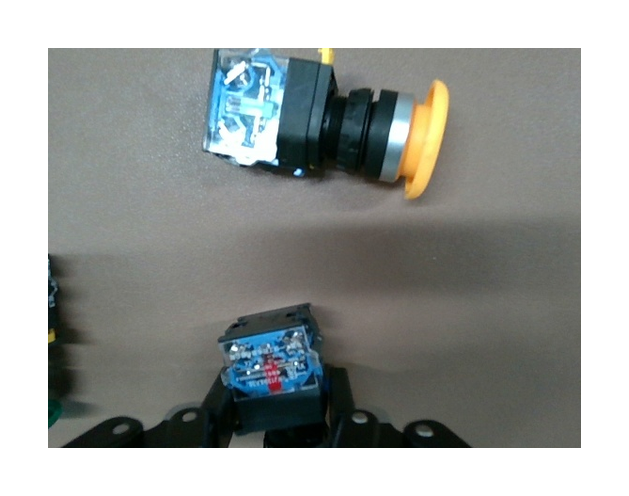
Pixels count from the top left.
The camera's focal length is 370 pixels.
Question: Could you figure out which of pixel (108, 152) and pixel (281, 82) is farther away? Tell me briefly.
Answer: pixel (108, 152)

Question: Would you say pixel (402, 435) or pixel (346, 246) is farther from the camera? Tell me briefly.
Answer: Pixel (346, 246), it's more distant.

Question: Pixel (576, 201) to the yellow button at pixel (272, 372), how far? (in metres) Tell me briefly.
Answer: My estimate is 0.132 m.

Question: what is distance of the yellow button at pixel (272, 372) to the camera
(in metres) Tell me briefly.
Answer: About 0.132 m.

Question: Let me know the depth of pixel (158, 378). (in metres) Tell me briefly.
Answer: Estimated at 0.161 m.

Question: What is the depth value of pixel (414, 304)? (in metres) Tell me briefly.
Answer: 0.149 m or so.

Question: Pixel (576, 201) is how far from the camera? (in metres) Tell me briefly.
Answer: 0.139 m or so.

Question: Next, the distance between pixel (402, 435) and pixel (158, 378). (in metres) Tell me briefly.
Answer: Looks like 0.109 m.

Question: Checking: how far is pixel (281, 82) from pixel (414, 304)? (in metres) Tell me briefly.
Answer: approx 0.097 m

